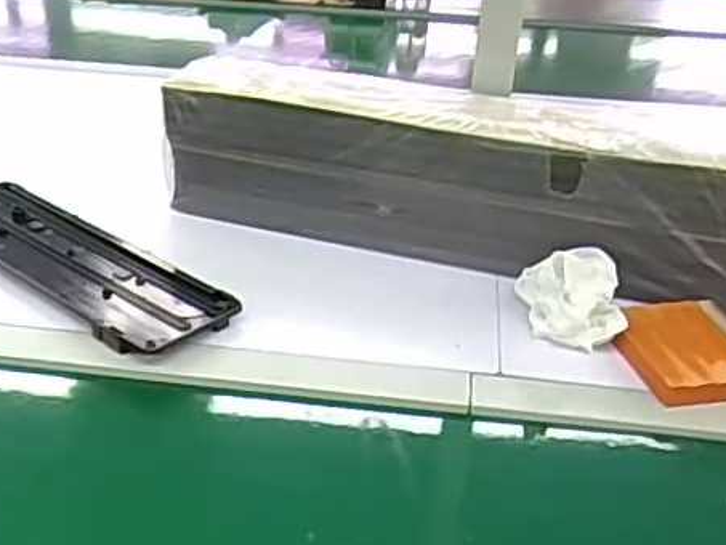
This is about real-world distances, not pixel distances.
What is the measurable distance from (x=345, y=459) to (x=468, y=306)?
202 mm

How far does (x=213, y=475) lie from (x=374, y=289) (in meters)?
0.247

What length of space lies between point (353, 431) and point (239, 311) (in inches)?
5.95

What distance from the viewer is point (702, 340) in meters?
0.733

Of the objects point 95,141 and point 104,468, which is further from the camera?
point 95,141

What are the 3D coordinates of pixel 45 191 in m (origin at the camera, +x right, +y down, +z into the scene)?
(-0.324, -0.083, 0.924)

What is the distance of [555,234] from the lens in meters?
0.811

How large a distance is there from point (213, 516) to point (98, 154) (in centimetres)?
57.3

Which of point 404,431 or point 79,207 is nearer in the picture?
point 404,431

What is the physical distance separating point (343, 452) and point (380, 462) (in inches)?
1.08

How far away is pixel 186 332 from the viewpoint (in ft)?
2.359

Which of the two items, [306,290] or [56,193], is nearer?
[306,290]

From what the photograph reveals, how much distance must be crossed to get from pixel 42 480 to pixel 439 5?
54.98 inches

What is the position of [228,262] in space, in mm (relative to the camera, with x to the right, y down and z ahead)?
(-123, -10, 832)

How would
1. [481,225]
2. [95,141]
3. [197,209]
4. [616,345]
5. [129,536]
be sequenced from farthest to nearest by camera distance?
[95,141], [197,209], [481,225], [616,345], [129,536]

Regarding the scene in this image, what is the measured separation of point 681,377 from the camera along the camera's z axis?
2.275ft

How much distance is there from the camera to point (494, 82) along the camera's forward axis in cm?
92.5

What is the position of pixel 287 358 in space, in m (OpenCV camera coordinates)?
(-0.060, 0.068, 0.721)

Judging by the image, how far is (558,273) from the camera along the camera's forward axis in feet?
2.351

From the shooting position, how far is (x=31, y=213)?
2.885ft

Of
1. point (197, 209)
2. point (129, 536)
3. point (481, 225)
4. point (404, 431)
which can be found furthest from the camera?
point (197, 209)

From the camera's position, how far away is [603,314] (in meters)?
0.743

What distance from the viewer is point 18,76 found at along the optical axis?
4.129 ft
